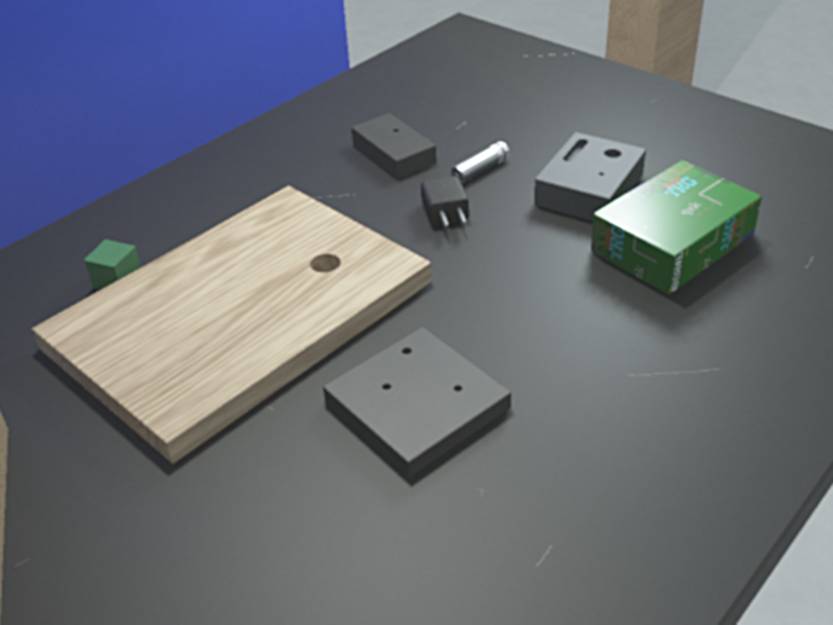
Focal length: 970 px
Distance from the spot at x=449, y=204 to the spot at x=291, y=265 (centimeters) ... 12.3
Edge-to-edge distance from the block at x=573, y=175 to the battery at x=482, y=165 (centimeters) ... 4.2
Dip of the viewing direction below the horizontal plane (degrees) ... 40
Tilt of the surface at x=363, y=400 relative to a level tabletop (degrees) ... 0
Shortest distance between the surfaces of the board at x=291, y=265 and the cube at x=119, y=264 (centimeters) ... 0.5
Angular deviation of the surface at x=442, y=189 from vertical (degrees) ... 90
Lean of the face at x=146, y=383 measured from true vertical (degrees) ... 90
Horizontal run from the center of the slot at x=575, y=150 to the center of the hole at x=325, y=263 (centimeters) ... 21.5
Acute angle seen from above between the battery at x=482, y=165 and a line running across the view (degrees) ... 43
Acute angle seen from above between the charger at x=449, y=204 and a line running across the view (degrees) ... 78
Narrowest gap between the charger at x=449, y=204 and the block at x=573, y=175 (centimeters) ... 5.0
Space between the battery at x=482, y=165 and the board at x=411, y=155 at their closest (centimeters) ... 2.6
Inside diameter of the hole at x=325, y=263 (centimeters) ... 2.1
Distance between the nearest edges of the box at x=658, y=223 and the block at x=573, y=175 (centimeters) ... 1.2
